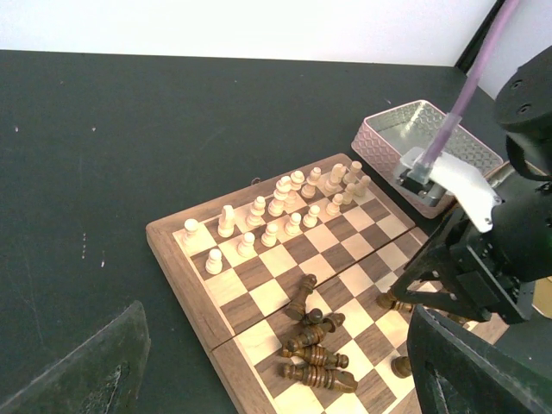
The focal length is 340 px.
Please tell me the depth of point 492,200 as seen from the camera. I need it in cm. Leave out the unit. 24.7
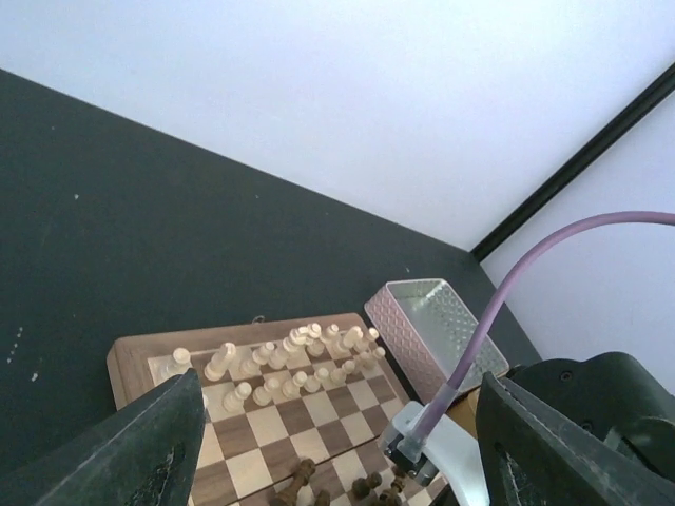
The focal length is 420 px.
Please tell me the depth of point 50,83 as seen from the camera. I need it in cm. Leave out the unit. 55.1
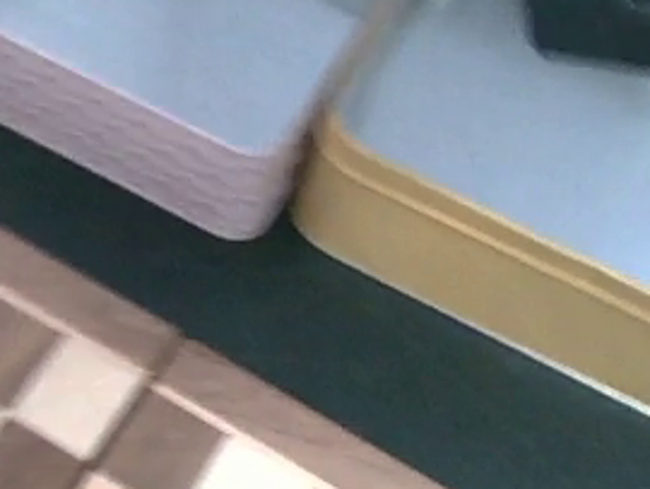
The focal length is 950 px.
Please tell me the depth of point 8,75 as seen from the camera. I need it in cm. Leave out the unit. 31.9
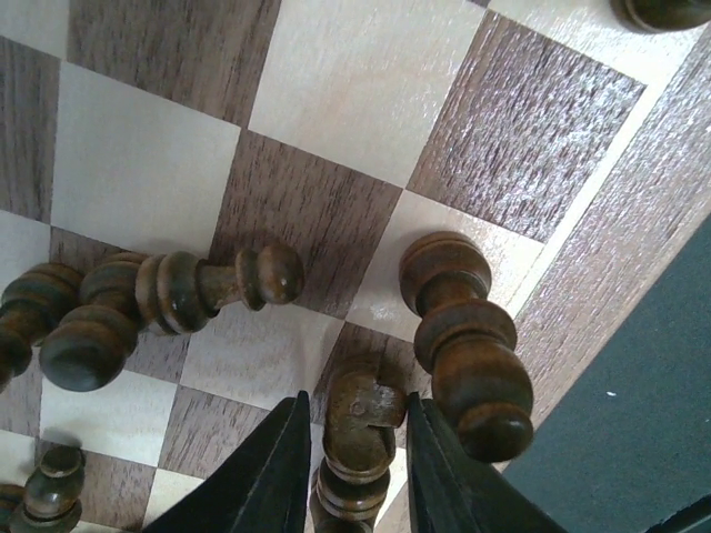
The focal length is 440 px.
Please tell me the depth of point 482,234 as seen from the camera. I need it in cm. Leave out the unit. 8.3
